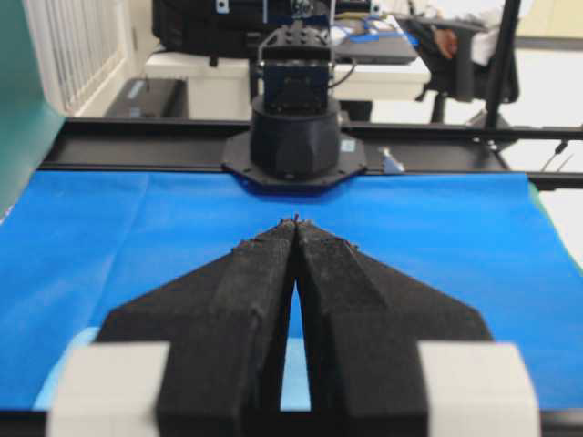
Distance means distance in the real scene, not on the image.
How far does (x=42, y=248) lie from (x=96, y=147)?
301 mm

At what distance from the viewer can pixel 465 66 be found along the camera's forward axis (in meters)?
1.870

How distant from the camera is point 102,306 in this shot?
111 millimetres

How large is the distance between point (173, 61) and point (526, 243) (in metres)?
1.092

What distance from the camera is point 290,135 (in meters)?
0.799

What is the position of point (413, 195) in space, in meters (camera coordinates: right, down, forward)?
(0.181, -0.027, 0.797)

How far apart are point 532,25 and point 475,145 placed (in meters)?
3.654

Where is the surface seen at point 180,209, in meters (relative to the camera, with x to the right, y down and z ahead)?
(-0.131, -0.006, 0.757)

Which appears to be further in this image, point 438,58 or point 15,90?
point 438,58

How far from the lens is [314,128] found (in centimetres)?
80.0

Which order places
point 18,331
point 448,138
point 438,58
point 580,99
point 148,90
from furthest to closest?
point 580,99 → point 438,58 → point 148,90 → point 448,138 → point 18,331

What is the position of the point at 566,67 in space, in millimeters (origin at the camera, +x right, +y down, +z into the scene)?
(1801, -930, 3642)

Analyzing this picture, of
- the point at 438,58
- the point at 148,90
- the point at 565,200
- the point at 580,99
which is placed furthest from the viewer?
the point at 580,99

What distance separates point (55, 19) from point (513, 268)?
1.370 m

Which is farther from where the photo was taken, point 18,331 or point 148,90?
point 148,90

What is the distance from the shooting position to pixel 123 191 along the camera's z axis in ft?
2.629

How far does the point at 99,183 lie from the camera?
82.2 centimetres

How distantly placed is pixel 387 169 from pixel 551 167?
0.270 m

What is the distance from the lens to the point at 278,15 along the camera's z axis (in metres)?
1.406

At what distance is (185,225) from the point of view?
0.724m

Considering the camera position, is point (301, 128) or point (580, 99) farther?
point (580, 99)

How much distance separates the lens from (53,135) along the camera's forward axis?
0.926m

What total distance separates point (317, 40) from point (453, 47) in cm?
126.0
